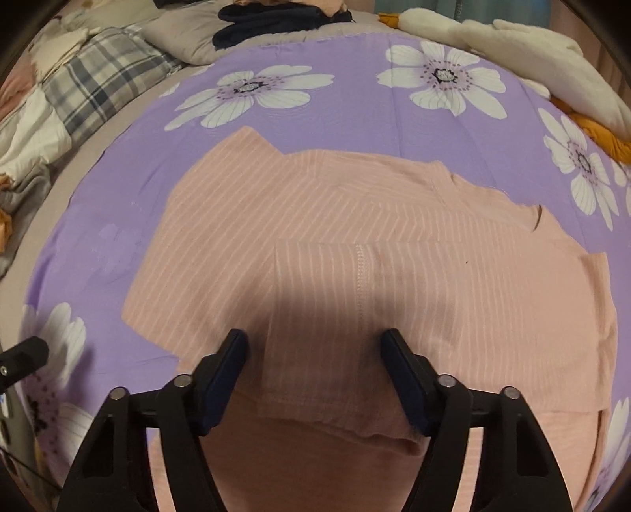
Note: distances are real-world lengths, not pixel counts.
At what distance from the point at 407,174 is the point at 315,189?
3.00 inches

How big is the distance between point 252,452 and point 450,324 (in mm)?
121

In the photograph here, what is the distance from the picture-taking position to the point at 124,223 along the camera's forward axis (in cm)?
16.9

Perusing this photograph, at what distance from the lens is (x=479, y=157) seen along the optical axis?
19.6 centimetres

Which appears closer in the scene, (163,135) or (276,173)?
(276,173)

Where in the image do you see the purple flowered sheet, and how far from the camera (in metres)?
[118,221], 0.170 metres

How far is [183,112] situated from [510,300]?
1.430 ft

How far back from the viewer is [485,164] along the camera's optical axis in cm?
19.1

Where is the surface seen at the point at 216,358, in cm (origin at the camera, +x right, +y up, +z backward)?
(-3.8, -3.4, -8.4)

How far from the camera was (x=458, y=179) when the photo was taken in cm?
16.9

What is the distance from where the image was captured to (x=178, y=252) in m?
0.120

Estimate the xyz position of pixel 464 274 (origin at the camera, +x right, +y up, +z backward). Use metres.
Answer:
(0.093, -0.002, -0.131)

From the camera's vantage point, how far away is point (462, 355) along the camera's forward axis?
0.108 metres

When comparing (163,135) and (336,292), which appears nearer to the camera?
(336,292)

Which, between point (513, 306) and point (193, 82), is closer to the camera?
point (513, 306)

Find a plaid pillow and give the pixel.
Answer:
[98, 78]

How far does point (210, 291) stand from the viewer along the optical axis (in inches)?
4.62

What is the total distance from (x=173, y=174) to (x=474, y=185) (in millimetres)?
275

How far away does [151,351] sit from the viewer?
117 mm
